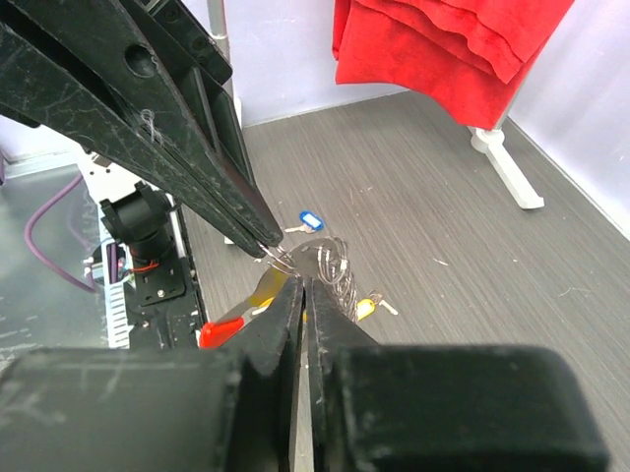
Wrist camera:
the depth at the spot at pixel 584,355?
54 centimeters
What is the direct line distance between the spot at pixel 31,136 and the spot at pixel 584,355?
99 centimeters
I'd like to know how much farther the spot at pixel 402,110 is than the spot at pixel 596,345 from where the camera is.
29 centimeters
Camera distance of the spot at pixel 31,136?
71 centimeters
